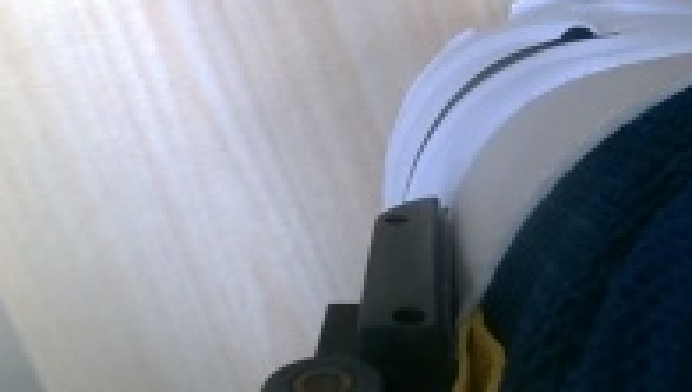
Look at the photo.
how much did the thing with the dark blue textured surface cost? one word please unknown
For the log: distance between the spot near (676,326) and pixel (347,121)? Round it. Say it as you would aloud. Eleven centimetres
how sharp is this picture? pretty blurry and soft
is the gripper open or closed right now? i can't tell, since not enough of the gripper is in view to see if it's open or closed.
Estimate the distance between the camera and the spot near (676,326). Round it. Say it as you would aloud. Seven centimetres
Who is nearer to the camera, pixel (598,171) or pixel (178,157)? Pixel (598,171)
